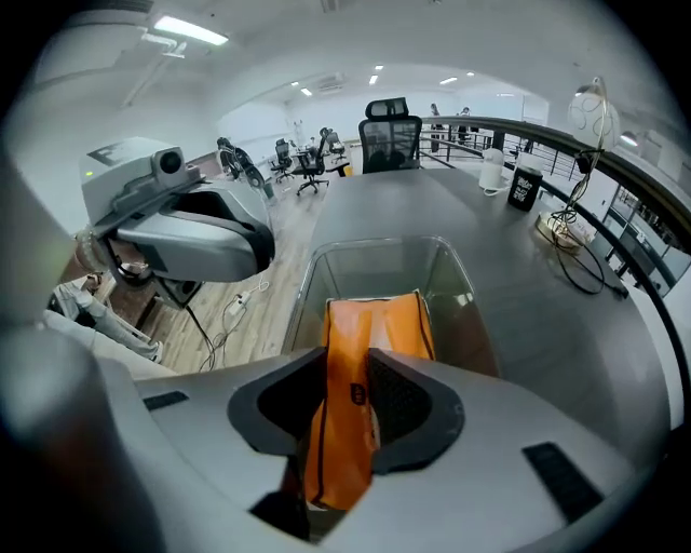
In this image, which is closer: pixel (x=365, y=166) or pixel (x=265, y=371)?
pixel (x=265, y=371)
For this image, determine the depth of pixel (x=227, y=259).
0.06 m
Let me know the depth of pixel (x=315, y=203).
2.54 m
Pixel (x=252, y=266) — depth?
0.07 m
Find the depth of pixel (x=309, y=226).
2.08 m
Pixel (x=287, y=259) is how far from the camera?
1.70 m
